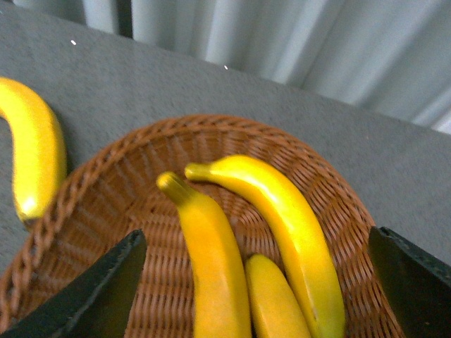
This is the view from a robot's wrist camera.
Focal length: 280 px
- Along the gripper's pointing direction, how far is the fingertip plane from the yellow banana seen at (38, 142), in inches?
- ~5.8 in.
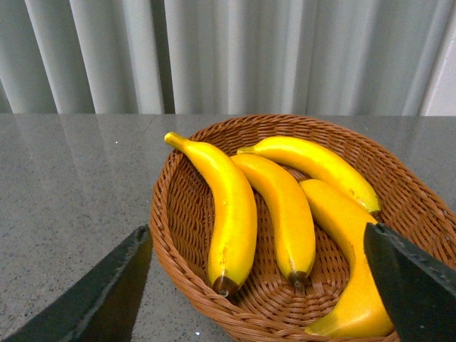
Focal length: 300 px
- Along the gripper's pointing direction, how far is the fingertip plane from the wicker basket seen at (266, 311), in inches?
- ~2.9 in.
